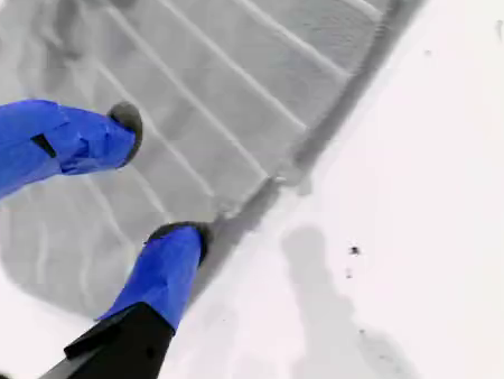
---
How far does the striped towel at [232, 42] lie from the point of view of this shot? 8.5 inches
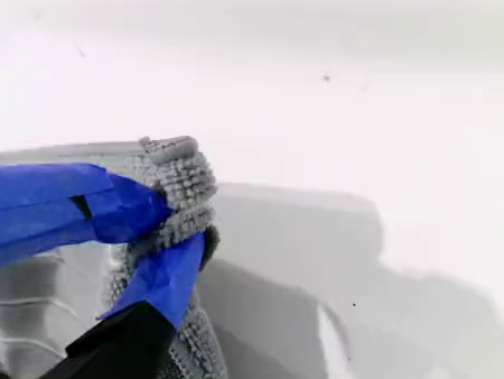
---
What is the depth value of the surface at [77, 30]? 8.5 inches
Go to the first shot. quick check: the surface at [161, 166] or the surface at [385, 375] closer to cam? the surface at [385, 375]
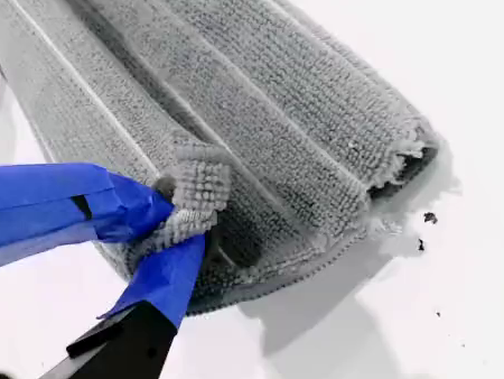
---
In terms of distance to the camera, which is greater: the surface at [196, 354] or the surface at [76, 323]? the surface at [76, 323]
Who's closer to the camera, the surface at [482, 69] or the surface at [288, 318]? the surface at [482, 69]
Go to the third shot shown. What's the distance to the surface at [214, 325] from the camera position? 7.9 inches
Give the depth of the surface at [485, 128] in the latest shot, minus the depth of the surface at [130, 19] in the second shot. -2.3 inches
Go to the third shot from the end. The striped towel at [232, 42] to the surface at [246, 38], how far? 0.3 inches
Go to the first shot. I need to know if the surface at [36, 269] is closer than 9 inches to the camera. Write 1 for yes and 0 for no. 0
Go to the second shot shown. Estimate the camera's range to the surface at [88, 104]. 8.3 inches
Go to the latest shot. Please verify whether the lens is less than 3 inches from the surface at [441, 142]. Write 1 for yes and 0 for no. 0
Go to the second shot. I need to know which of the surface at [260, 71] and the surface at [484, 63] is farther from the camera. the surface at [260, 71]
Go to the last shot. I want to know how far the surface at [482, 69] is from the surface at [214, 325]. 5.1 inches
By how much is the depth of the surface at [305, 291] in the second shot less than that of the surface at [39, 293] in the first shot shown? 4.6 inches
